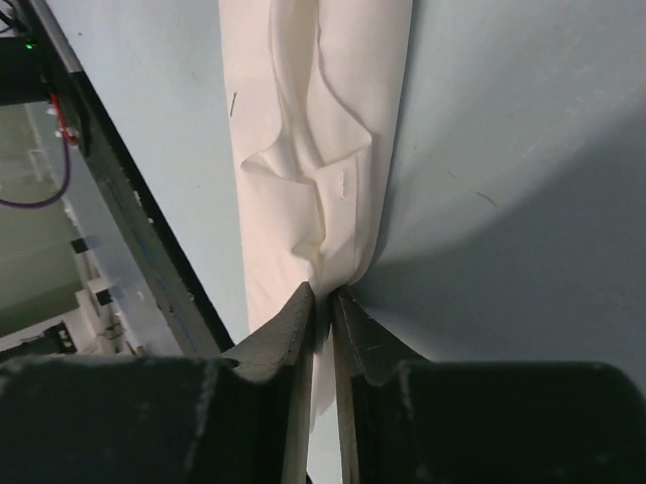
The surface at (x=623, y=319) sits 7.7cm from the camera.
